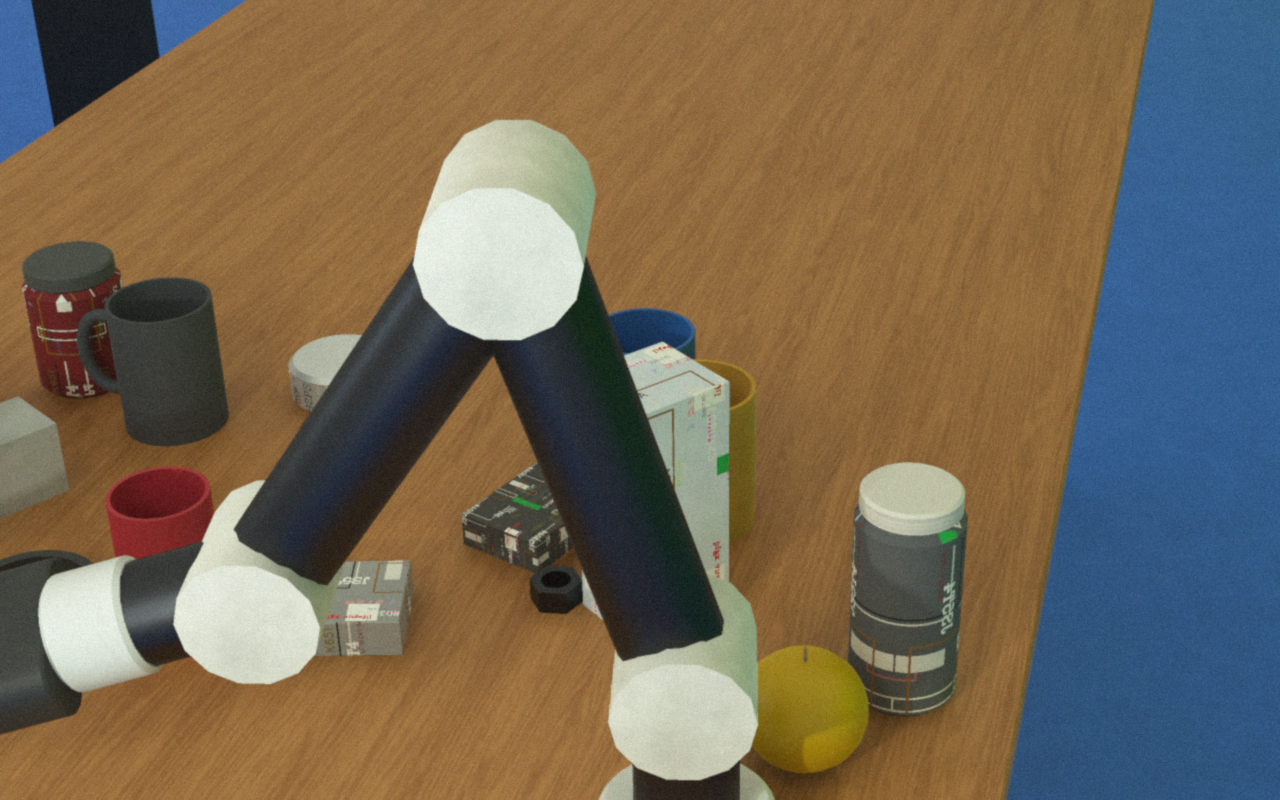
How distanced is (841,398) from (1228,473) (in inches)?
65.76

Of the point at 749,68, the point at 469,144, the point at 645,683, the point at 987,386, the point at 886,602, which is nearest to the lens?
the point at 469,144

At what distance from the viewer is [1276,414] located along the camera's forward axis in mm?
3180

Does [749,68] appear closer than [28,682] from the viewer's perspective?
No

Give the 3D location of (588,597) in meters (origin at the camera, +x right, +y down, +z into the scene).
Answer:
(-0.035, 0.134, 1.291)

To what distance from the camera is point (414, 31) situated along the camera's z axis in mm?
2378

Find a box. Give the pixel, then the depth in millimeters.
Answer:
[518, 523], 1343 millimeters

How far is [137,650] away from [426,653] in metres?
0.270

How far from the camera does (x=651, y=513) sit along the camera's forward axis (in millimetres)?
951

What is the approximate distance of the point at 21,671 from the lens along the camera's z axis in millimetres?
1014

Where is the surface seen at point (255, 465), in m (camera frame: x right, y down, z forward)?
(-0.297, 0.051, 1.472)

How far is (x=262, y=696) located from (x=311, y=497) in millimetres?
300

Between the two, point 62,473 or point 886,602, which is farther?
point 62,473

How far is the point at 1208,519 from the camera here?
2.907 meters

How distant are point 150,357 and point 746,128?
0.823 metres

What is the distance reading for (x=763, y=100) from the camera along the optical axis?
7.025 ft

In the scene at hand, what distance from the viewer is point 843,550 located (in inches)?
53.27

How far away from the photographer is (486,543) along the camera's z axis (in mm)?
1353

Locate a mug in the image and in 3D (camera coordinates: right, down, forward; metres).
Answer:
(162, 360), at (-0.367, -0.030, 1.463)
